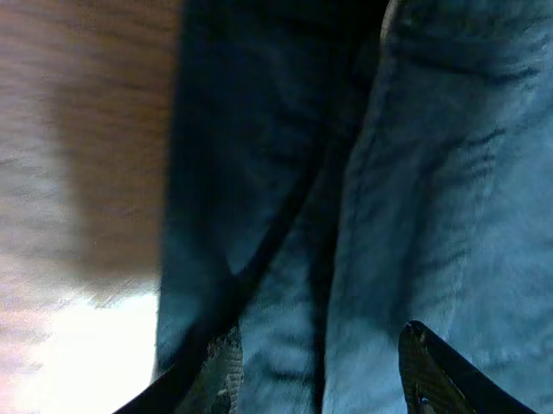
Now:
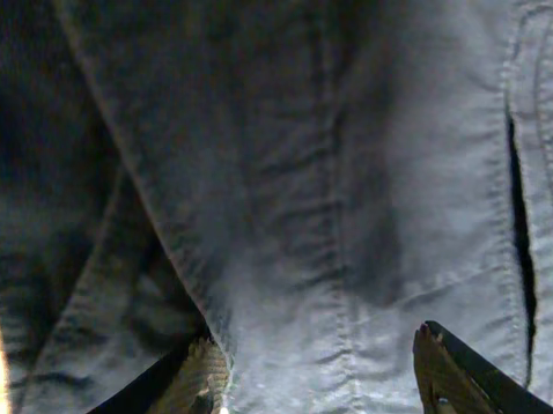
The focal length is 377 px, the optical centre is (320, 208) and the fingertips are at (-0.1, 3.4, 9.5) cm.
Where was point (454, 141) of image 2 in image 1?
[540, 243]
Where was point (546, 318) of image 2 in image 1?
out of view
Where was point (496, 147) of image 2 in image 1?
out of view
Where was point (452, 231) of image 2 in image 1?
[522, 314]
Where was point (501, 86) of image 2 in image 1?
out of view
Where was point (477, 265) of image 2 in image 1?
[537, 345]
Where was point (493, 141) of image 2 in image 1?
out of view
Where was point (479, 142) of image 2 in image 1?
out of view
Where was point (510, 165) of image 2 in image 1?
out of view
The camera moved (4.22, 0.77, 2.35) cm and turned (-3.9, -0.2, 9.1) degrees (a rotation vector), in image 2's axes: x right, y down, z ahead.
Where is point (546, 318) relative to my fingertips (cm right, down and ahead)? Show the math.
In image 1: out of view, so can't triangulate
Depth ≈ 13.4 cm
Right of the camera = (x - centre x) · depth / focal length = (546 - 320) · 13.4 / 377 = 8.0 cm
Down from the camera = (y - centre y) · depth / focal length = (318 - 208) · 13.4 / 377 = 3.9 cm
From the fingertips = (right, down, depth) - fingertips = (8.0, 3.9, 13.4) - (-0.1, 3.4, 9.5) = (8.1, 0.5, 3.9) cm
Would closing now pinch that exact spot? no
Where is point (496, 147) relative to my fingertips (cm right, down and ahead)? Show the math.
In image 1: out of view, so can't triangulate
Depth ≈ 11.3 cm
Right of the camera = (x - centre x) · depth / focal length = (496 - 320) · 11.3 / 377 = 5.3 cm
Down from the camera = (y - centre y) · depth / focal length = (147 - 208) · 11.3 / 377 = -1.8 cm
From the fingertips = (right, down, depth) - fingertips = (5.3, -1.8, 11.3) - (-0.1, 3.4, 9.5) = (5.4, -5.2, 1.8) cm
Would closing now pinch that exact spot? no
